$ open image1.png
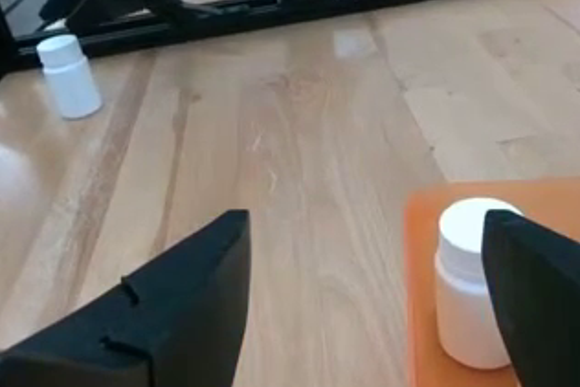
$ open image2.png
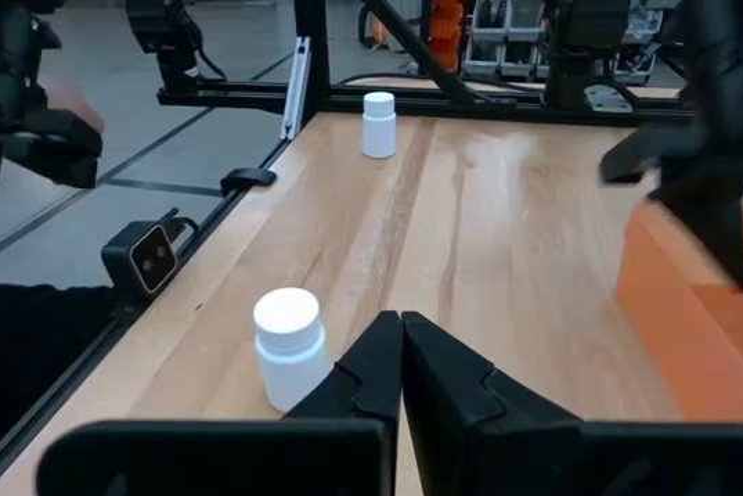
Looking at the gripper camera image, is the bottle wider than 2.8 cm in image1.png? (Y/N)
Y
